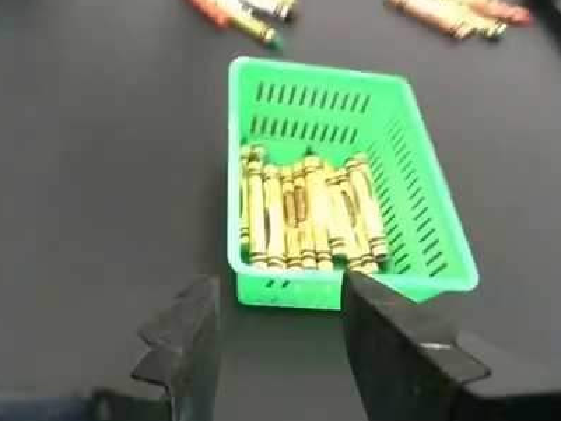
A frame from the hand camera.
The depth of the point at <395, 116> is 30cm.
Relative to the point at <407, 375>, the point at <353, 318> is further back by 2cm.
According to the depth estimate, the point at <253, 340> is 23cm from the camera.
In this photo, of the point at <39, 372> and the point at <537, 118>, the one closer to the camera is the point at <39, 372>.
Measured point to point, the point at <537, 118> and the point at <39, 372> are 42cm apart.
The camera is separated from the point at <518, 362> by 7cm.
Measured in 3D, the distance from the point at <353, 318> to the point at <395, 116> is 22cm.
